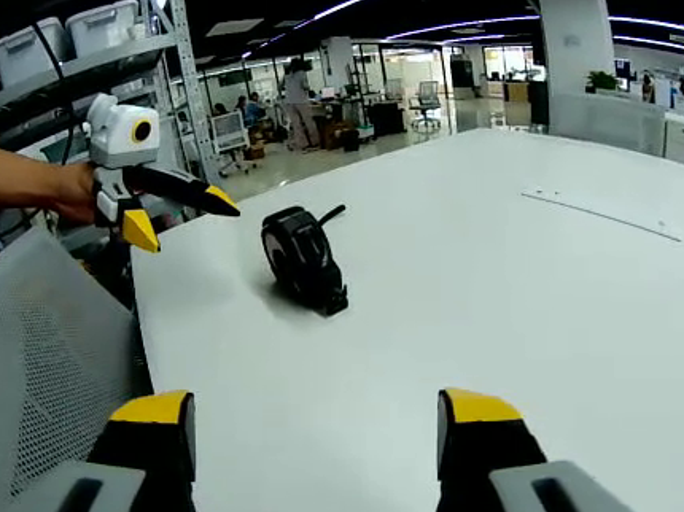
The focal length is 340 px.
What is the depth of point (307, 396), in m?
0.223
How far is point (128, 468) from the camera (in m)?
0.056
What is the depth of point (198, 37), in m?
4.736
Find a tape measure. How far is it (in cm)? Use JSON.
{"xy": [303, 259], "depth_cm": 30.6}
